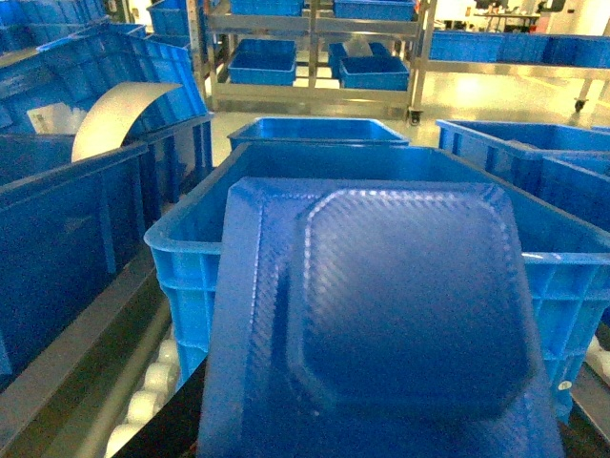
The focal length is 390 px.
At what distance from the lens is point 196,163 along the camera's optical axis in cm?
93.7

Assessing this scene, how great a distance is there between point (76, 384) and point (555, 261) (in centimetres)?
38.5

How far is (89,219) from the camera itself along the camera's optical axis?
0.45 meters

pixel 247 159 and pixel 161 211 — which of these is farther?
pixel 161 211

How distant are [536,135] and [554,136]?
47mm

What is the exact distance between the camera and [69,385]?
32.4 centimetres

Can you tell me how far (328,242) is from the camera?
0.07 m

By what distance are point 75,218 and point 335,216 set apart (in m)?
0.44

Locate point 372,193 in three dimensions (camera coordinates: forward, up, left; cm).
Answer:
(7.2, 0.9, -1.1)

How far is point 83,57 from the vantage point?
0.59 m

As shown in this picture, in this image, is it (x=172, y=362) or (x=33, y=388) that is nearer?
(x=33, y=388)

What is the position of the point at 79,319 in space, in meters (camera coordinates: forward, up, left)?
(0.396, -0.083, 0.242)

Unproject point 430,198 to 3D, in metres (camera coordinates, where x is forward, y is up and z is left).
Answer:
(0.072, 0.008, -0.022)

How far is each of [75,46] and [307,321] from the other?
0.70m

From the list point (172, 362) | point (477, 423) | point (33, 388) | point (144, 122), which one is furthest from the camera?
point (144, 122)

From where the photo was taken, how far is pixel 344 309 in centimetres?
6.4

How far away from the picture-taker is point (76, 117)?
24.47 inches

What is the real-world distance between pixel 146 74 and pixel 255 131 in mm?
306

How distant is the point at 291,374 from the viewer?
6.4 centimetres

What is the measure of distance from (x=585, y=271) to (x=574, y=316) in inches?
1.32

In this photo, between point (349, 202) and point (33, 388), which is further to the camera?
point (33, 388)

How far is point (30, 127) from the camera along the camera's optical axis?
0.62 metres

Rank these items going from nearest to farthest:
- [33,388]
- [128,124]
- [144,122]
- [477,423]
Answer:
[477,423] → [33,388] → [128,124] → [144,122]
